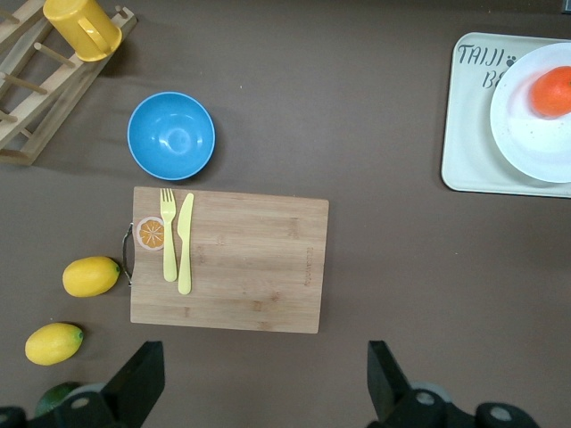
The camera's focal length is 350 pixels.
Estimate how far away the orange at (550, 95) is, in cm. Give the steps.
Actual span ≈ 7.1 cm
Edges: (550, 70), (550, 116)
Apparent span = 116 - 70 = 46 px
Depth = focal length · actual span / apparent span = 350 · 7.1 / 46 = 54.0 cm
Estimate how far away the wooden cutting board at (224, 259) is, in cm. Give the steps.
Actual span ≈ 32.1 cm
Edges: (134, 253), (323, 267)
Apparent span = √((323 - 134)² + (267 - 253)²) = 190 px
Depth = focal length · actual span / apparent span = 350 · 32.1 / 190 = 59.1 cm
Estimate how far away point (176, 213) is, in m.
0.577
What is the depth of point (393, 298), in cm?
61.8
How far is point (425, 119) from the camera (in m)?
0.591
